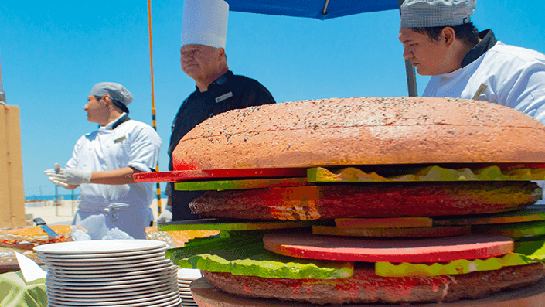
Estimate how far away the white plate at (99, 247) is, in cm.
132.7
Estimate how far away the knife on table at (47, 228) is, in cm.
213.1
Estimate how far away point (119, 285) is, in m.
1.18
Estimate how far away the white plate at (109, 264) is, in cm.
118.8
